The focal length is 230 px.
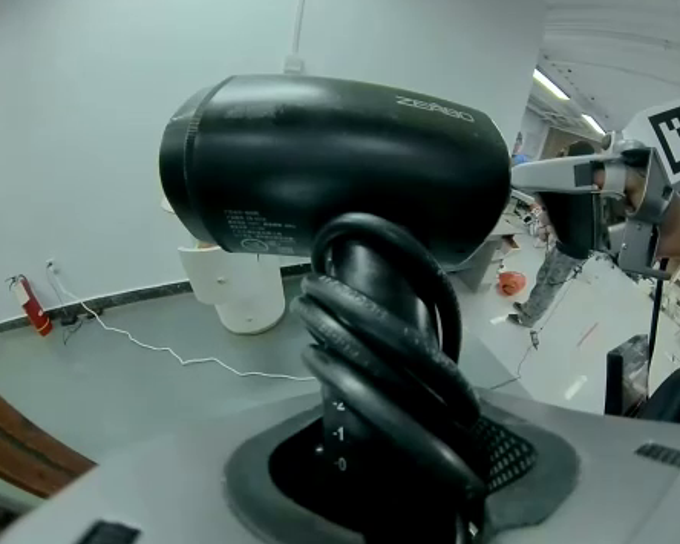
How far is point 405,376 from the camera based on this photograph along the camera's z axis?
0.068m

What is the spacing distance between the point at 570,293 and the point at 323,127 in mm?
3153

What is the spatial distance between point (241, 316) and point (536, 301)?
1985 millimetres

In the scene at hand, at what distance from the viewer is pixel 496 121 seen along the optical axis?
1.390 m

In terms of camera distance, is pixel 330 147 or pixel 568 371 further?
pixel 568 371

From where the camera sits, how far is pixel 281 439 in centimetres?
6.6

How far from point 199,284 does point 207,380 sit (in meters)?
0.586

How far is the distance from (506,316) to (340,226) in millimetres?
2115

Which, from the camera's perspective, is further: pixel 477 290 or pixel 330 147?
pixel 477 290

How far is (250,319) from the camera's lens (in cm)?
120.2

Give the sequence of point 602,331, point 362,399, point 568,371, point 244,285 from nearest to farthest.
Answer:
point 362,399 < point 244,285 < point 568,371 < point 602,331

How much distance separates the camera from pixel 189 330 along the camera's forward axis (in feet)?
4.255

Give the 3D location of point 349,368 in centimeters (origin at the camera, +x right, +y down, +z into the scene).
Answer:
(0.2, 3.2, 7.3)

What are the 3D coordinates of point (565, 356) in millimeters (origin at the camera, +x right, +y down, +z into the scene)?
(1741, 681, 1202)

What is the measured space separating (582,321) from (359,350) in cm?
279.1

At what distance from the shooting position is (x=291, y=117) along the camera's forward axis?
75 millimetres

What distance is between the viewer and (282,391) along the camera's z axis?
102.8 centimetres

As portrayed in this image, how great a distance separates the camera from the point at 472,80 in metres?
1.164

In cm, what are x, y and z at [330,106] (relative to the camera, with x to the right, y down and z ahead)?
(-0.6, -5.9, 7.5)

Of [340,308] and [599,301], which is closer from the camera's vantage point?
[340,308]

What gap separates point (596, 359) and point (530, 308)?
2.721 feet

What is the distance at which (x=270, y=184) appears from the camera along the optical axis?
83 millimetres

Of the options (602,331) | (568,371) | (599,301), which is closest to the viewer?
(568,371)
